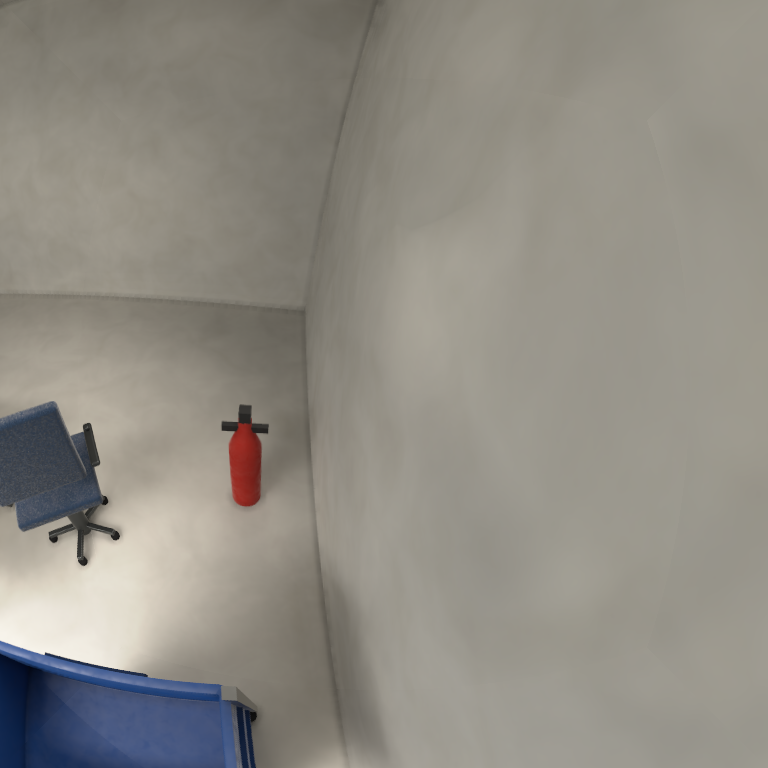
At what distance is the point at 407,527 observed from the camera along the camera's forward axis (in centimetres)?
86.1

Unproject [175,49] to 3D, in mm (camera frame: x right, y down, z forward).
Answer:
(-1710, -2743, 2023)

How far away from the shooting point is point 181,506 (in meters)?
2.032

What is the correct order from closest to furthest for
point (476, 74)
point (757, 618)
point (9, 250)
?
point (757, 618), point (476, 74), point (9, 250)

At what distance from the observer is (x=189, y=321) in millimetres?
3385

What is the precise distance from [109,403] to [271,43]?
3.119m

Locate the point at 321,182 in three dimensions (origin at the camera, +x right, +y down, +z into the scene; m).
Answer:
(-0.560, -1.805, 3.142)

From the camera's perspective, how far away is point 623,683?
0.258 metres

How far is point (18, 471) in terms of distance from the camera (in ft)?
3.257

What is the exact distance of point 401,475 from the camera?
92.8 centimetres

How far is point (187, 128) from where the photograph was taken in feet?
8.312

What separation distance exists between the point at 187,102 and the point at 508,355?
11.415 feet

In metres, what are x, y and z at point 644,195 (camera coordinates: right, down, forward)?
(0.267, -0.193, 0.305)

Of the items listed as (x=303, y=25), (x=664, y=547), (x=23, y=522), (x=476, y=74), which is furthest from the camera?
(x=303, y=25)

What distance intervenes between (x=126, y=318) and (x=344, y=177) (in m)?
2.504

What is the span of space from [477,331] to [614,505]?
377 millimetres

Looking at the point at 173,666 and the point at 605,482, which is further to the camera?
the point at 173,666

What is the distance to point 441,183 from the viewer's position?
81.0 centimetres

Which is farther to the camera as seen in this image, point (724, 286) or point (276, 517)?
point (276, 517)

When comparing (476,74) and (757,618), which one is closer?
(757,618)

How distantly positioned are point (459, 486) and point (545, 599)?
0.273 m

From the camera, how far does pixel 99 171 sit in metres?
2.524

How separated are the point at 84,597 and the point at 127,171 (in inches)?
132.36
